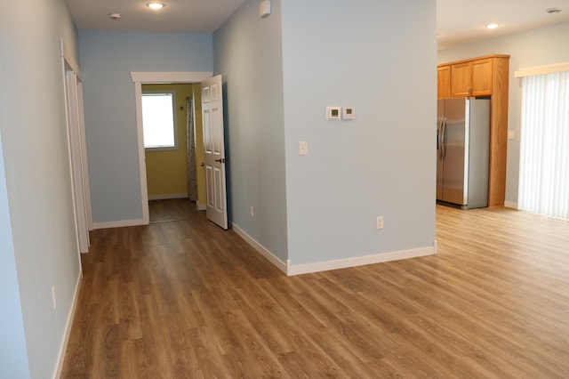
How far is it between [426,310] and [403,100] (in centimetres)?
199

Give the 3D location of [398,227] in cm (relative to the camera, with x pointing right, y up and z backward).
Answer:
(109, -36, -465)

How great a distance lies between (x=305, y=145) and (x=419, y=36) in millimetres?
1502

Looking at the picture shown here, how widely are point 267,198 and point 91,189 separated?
2926 millimetres

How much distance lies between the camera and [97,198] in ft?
21.3

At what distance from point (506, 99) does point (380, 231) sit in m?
3.94

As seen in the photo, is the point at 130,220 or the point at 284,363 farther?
the point at 130,220

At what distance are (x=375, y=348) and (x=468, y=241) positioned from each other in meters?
2.84

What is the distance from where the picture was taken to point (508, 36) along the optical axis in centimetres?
708

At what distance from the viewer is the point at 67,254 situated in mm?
3447

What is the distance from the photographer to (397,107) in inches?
177

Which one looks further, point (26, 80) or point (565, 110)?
point (565, 110)

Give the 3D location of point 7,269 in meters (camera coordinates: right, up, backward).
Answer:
(-1.07, -0.31, -1.88)

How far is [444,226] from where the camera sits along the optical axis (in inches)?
238

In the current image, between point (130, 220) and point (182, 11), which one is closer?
point (182, 11)

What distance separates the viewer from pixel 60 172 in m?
3.39

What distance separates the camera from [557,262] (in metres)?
4.44

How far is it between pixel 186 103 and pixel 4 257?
24.9 ft

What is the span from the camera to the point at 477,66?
23.9ft

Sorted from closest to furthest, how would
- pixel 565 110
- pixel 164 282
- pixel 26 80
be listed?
pixel 26 80
pixel 164 282
pixel 565 110

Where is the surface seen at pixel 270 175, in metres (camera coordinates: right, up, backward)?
(-0.13, 0.13, -4.62)

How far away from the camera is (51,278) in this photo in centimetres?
268

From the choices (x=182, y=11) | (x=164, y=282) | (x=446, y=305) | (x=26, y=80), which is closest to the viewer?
(x=26, y=80)
